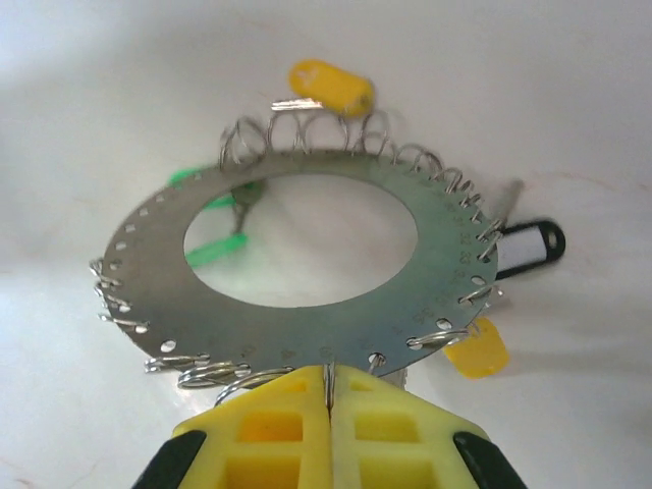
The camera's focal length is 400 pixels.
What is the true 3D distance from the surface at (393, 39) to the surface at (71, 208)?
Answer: ~0.197 meters
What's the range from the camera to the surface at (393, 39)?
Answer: That's 0.212 meters.
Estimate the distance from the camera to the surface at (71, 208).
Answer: The depth is 0.217 meters.
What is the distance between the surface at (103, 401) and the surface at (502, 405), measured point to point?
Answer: Just about 0.190 meters.
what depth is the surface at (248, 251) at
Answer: I'd estimate 0.202 meters.
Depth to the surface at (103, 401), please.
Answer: Depth: 0.197 meters.
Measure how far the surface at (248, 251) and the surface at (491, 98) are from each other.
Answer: Best guess: 0.145 meters.
